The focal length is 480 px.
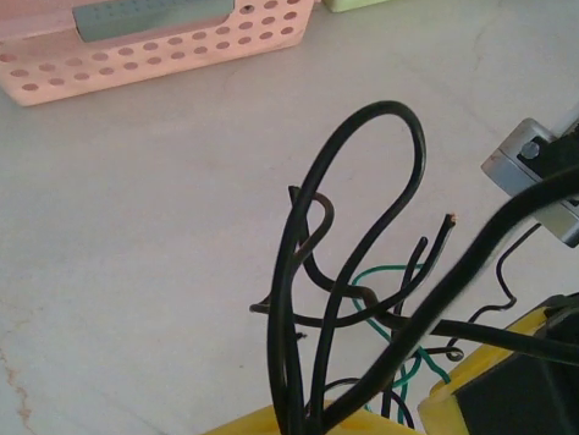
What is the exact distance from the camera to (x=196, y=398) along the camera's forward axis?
0.27 meters

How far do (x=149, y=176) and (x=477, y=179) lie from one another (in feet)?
0.72

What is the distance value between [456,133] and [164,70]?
20.3 centimetres

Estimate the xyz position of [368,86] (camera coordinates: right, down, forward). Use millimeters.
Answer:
(56, -92, 343)

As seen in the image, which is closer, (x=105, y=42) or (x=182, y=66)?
(x=105, y=42)

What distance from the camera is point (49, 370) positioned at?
26.9 cm

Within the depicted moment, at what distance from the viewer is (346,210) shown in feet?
1.03

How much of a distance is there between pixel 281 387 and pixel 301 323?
0.22 metres

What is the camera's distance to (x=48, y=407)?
264mm

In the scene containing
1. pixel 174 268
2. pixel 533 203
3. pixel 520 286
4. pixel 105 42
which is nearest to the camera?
pixel 533 203

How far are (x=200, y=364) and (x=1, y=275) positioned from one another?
0.416 feet

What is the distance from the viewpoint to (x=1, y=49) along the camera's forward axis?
0.25 metres

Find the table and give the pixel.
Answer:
(97, 260)

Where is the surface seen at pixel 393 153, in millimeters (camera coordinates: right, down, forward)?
(72, -44, 331)

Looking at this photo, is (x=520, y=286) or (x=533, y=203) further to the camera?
(x=520, y=286)

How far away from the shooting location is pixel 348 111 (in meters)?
0.34

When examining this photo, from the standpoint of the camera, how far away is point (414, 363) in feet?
0.95

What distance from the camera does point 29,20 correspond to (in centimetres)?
23.5
